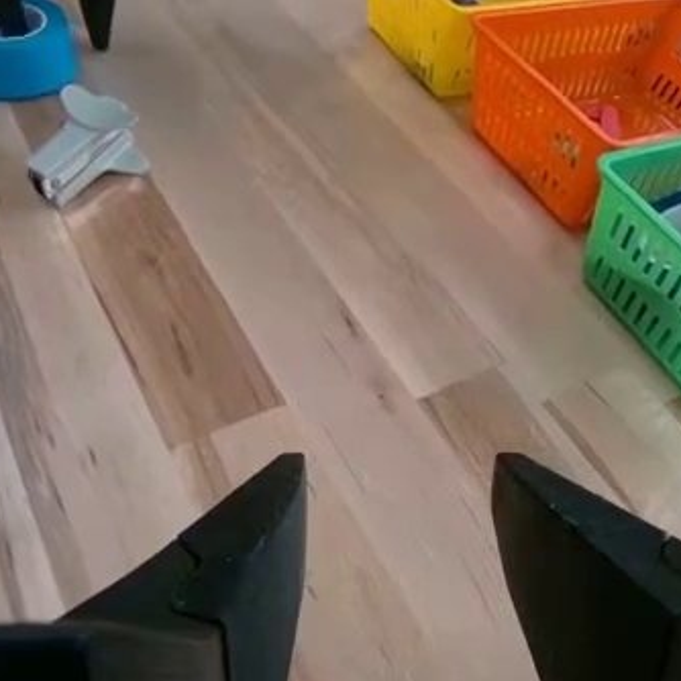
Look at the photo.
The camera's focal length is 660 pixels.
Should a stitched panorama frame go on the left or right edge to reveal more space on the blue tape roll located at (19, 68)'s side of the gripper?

left

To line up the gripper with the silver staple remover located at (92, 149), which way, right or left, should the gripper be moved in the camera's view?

left

